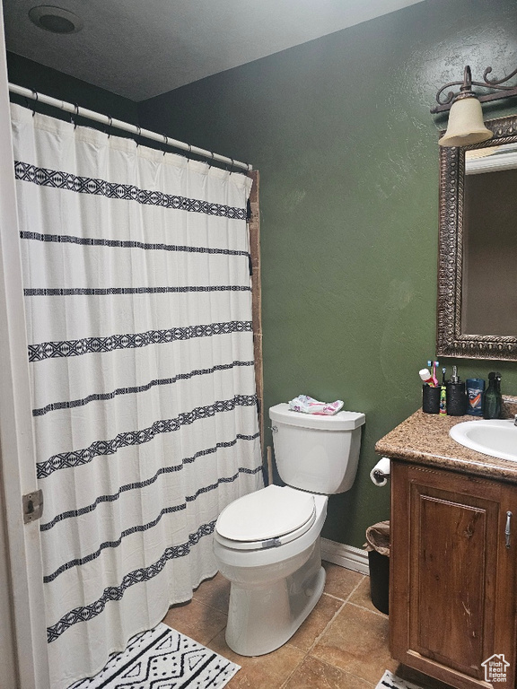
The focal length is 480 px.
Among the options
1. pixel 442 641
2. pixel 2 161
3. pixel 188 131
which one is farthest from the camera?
pixel 188 131

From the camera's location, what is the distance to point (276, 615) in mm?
1883

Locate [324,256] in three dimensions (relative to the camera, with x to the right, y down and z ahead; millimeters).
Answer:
(322, -432, 2324)

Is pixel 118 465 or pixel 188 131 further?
pixel 188 131

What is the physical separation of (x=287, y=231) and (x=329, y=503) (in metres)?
1.41

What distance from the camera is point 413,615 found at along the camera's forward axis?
159 cm

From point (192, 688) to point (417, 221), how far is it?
2.00 metres

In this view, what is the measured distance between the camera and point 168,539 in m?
2.09

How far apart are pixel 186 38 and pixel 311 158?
797mm

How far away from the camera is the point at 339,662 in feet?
5.88

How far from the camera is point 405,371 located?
2145 mm

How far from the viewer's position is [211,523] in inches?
92.5

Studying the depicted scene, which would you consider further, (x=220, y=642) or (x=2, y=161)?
(x=220, y=642)

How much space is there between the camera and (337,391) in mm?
2354

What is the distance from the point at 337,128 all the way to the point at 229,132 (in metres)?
0.64

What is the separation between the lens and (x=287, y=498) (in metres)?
2.07

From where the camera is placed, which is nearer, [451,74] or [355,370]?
[451,74]

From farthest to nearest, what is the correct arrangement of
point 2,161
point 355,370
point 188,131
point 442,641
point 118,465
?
point 188,131
point 355,370
point 118,465
point 442,641
point 2,161

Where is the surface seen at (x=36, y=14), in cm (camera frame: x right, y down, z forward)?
(-94, -139, 201)

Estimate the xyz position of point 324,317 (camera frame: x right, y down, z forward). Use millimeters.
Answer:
(327, -136, 2355)

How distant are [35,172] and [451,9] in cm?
171

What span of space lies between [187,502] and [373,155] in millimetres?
1799

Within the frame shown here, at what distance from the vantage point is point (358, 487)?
2.33m
